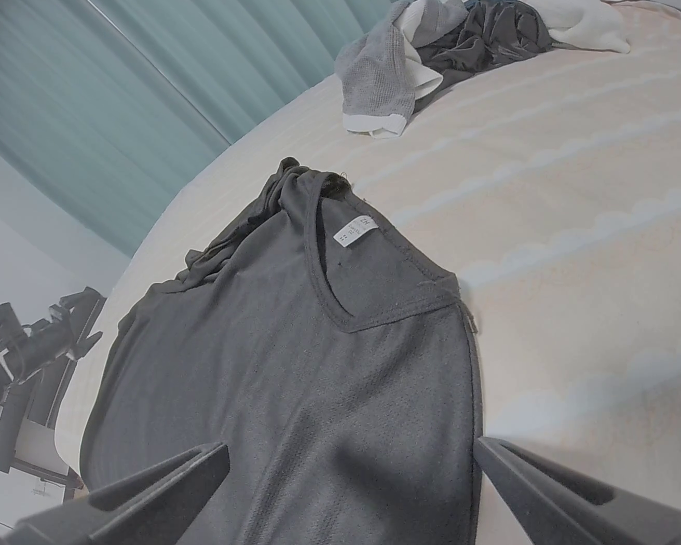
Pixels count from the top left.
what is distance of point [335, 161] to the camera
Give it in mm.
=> It's 336 mm away.
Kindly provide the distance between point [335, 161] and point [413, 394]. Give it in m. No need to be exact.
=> My estimate is 0.30 m.
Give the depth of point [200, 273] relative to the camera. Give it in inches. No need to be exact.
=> It's 13 in away.
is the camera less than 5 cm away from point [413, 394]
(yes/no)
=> no
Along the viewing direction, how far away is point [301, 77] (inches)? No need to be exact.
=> It's about 52 in away.
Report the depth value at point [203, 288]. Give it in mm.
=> 320 mm, roughly.
